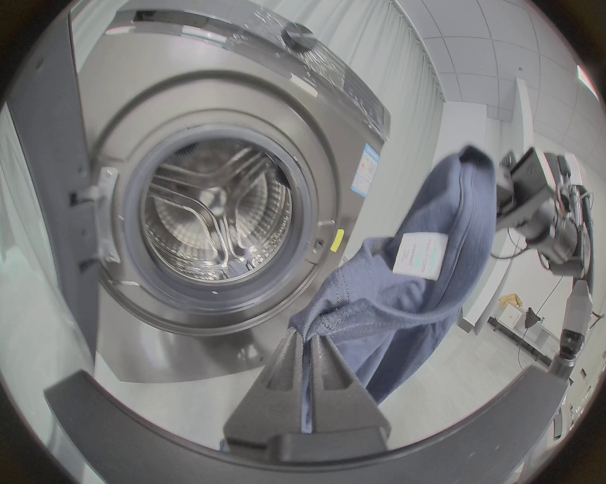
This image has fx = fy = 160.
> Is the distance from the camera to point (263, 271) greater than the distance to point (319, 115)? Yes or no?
yes
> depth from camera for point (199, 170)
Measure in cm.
roughly 40.4 centimeters
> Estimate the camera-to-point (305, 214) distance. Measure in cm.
roughly 31.1 centimeters
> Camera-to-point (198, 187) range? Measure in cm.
roughly 41.7 centimeters
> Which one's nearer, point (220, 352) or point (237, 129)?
point (237, 129)
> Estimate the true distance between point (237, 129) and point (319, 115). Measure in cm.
roughly 13.9 centimeters
